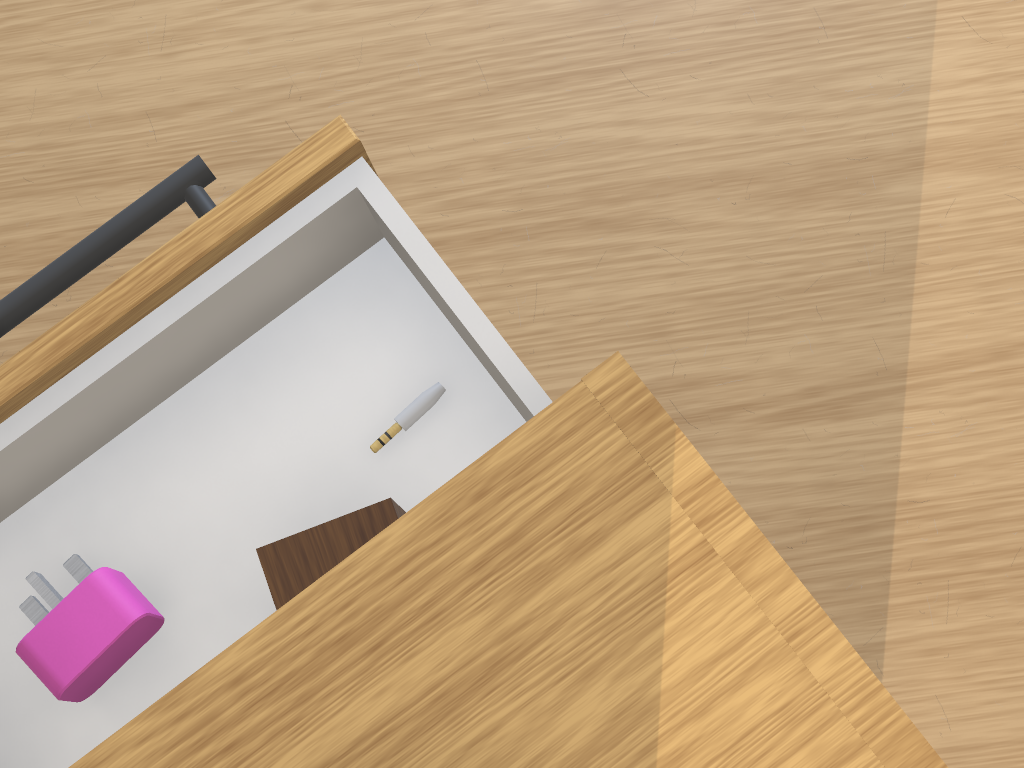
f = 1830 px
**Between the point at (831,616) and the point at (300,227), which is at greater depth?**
The point at (831,616).

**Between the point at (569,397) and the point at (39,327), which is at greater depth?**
The point at (39,327).

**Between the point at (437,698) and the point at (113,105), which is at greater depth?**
The point at (113,105).

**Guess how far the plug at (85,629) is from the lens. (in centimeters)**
~64.8 centimetres.

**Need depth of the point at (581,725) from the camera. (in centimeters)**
~56.8 centimetres.

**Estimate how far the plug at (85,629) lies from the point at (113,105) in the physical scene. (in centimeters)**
~48.5 centimetres.

